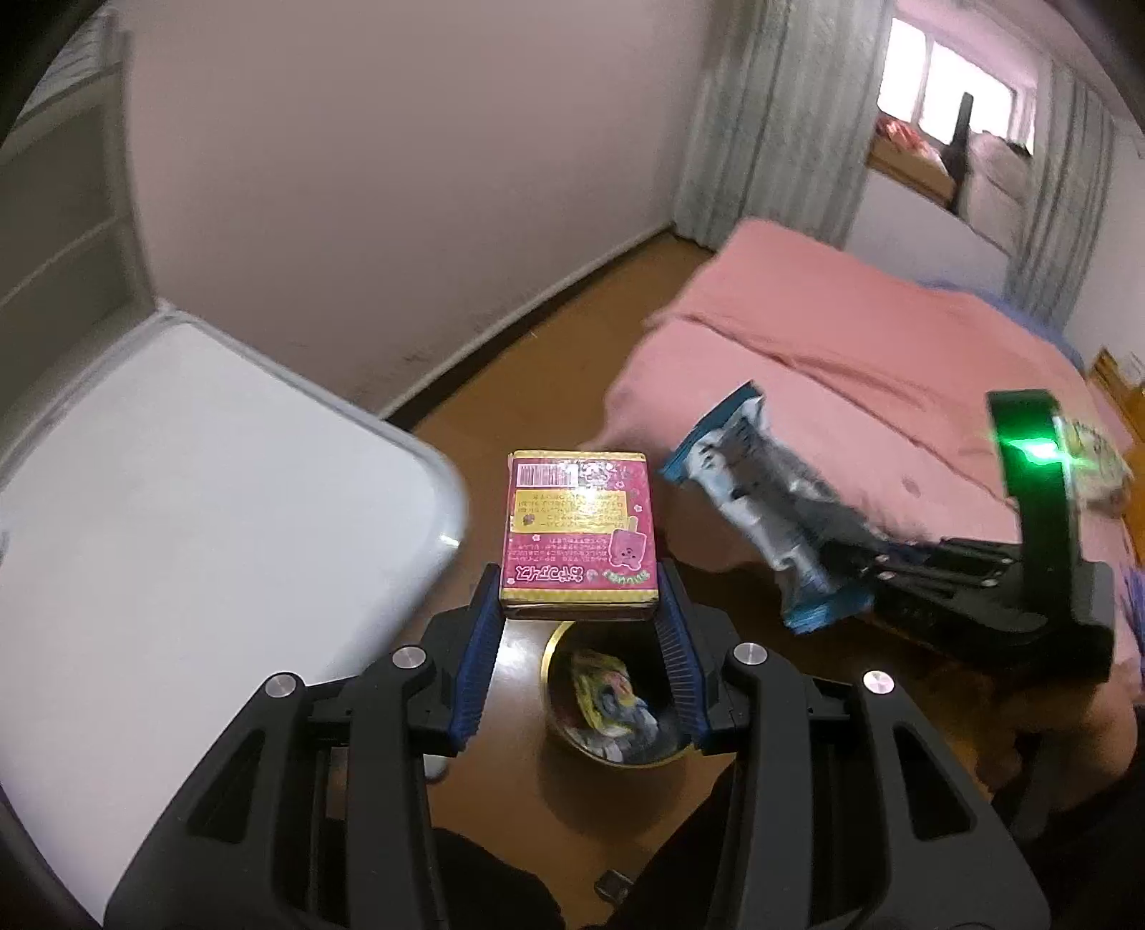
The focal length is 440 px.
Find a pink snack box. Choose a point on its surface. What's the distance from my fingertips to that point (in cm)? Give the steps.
Where the fingertips would meet: at (573, 579), depth ≈ 13.1 cm
Pink snack box: at (578, 530), depth ≈ 12.3 cm
Forward = object depth - fingertip depth = 12.3 - 13.1 = -0.8 cm
Right of the fingertips ≈ 0.2 cm
Down from the fingertips ≈ -1.6 cm
Distance = √(forward² + right² + down²) = √((-0.8)² + 0.2² + (-1.6)²) = 1.8 cm
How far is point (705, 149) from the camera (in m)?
2.095
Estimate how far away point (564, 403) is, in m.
1.311
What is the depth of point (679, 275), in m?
2.203
